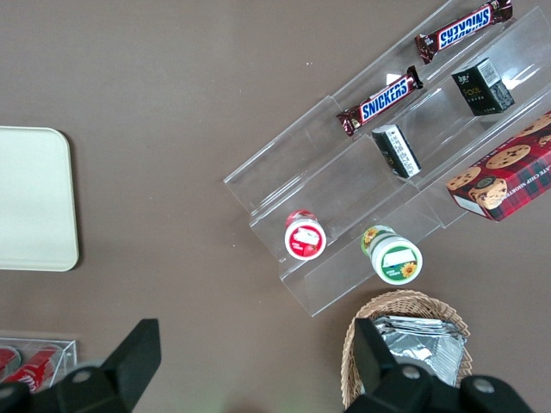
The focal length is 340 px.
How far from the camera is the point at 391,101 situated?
0.490 meters

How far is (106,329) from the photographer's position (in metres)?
0.658

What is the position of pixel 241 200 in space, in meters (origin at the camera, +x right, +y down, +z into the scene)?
(-0.069, -0.007, 0.602)

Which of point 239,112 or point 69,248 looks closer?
point 239,112

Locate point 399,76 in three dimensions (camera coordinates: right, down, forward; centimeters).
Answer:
(19.2, -20.8, 55.8)

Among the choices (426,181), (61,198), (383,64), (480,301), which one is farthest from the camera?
(480,301)

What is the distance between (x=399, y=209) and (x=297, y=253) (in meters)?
0.213

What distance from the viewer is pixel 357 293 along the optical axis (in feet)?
2.118

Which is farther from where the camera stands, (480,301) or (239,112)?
(480,301)

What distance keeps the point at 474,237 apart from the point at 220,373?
54.6 centimetres

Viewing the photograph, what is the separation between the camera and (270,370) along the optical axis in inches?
26.38

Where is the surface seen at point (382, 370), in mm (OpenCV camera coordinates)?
(31, 51, 105)

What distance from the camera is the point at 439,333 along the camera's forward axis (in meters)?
0.581

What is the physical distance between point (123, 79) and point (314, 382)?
0.652 m

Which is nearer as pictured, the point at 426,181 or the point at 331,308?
the point at 426,181

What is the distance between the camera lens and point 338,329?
2.154 ft

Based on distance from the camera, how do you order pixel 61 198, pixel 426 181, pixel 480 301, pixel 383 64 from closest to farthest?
pixel 426 181 < pixel 383 64 < pixel 61 198 < pixel 480 301

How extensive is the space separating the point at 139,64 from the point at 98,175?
20.0 cm

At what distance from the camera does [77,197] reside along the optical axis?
60.4 cm

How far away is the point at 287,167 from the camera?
1.946ft

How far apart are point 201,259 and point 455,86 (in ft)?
1.729

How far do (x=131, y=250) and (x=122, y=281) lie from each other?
0.064 metres

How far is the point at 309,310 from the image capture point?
53.7cm
